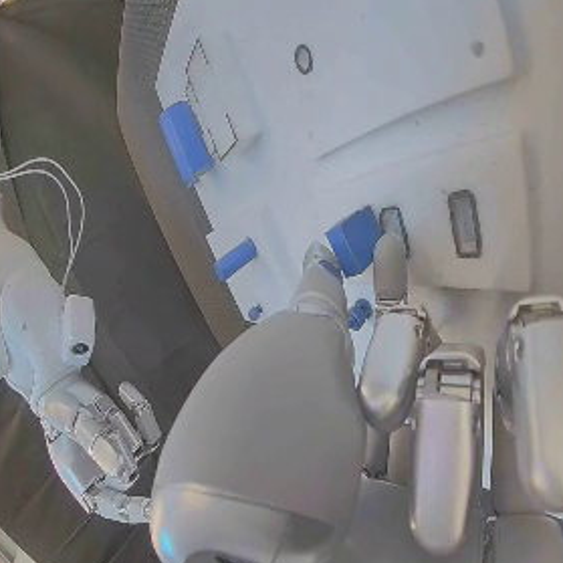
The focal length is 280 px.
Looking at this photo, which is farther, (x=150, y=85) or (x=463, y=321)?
(x=150, y=85)

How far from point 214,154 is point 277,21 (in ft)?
0.453

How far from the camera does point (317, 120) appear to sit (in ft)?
0.435

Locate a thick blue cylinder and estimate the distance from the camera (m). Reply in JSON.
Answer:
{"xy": [237, 259], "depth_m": 0.230}

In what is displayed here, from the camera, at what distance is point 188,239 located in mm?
474

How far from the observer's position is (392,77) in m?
0.091

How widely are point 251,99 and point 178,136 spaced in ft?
0.309

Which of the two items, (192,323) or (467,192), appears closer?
(467,192)

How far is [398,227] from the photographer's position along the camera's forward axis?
118 mm

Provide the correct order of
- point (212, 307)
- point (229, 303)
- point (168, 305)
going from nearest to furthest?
point (229, 303) < point (212, 307) < point (168, 305)

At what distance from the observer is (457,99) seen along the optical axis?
0.263 feet

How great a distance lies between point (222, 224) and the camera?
289mm

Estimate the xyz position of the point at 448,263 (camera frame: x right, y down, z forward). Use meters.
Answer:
(0.073, -0.008, 0.105)

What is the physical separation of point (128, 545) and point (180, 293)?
931 millimetres

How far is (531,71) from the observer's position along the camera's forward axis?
0.055 m

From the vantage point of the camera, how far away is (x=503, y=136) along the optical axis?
0.225 ft

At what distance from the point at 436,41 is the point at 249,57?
11.9cm

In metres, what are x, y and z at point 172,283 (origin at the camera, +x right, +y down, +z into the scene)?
(-0.452, -0.001, 1.112)
